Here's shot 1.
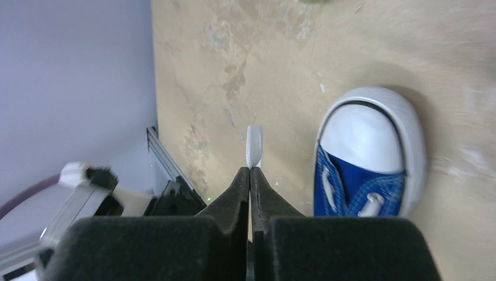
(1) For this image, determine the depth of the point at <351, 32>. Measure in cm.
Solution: That's 21.0 cm.
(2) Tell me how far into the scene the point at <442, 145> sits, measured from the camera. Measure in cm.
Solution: Looks like 18.2 cm.
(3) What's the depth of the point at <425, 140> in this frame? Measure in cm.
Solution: 19.0 cm.
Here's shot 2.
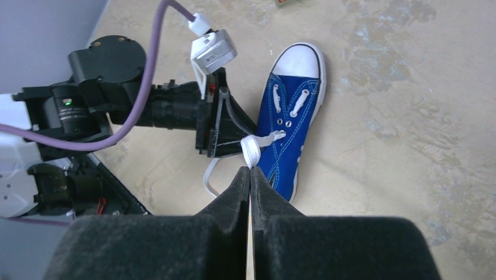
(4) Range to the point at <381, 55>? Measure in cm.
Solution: The camera is 35.2 cm from the point at <381, 55>.
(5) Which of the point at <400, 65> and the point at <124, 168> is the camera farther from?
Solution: The point at <124, 168> is more distant.
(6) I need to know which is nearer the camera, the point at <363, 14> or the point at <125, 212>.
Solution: The point at <363, 14> is in front.
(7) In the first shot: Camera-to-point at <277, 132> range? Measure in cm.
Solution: I'd estimate 31.6 cm.
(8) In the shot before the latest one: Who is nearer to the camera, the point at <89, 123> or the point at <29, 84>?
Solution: Should be the point at <29, 84>.
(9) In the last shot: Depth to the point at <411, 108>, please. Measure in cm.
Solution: It's 33.6 cm away.
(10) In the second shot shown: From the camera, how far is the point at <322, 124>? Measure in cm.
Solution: 38.0 cm, roughly.
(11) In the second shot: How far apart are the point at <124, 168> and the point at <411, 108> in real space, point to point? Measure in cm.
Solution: roughly 53.0 cm
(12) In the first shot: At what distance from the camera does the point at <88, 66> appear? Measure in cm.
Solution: The point at <88, 66> sits about 54.4 cm away.
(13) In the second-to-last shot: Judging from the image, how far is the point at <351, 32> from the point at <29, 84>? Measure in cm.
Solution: About 59.9 cm apart.
